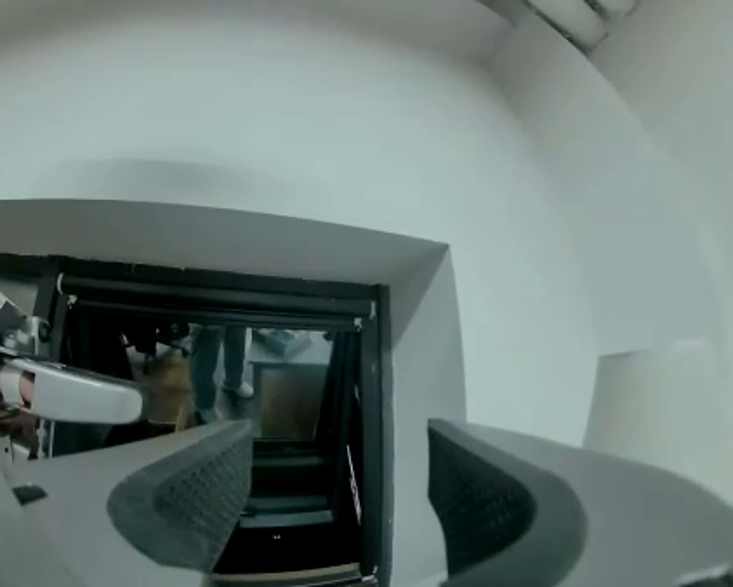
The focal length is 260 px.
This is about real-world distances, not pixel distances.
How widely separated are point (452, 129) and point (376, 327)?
611mm

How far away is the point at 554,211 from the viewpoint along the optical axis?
767mm

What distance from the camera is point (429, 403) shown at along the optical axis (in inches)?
20.64

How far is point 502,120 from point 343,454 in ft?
4.385

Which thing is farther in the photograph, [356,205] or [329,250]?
[329,250]

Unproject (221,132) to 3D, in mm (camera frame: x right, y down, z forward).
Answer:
(-265, -303, 397)

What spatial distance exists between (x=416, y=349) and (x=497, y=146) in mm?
697

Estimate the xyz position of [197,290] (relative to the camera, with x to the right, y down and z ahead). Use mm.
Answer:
(-412, -6, 561)

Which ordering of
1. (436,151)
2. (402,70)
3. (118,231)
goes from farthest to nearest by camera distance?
1. (402,70)
2. (436,151)
3. (118,231)

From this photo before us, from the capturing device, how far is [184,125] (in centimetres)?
37.2

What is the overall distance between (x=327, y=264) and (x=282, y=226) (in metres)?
0.187

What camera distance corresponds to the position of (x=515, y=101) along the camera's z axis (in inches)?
38.01

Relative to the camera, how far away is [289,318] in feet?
2.132

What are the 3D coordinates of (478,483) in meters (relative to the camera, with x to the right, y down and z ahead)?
(0.037, 0.061, 0.071)

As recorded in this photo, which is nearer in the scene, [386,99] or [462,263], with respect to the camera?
[462,263]

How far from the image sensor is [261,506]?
780 millimetres

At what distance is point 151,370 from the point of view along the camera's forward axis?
1773 millimetres

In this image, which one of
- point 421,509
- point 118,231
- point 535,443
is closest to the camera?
point 535,443

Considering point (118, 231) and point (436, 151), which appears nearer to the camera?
point (118, 231)

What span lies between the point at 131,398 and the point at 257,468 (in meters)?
1.155

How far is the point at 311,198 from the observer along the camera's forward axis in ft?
1.396

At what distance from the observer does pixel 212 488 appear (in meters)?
0.070

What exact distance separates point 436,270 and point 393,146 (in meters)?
0.294
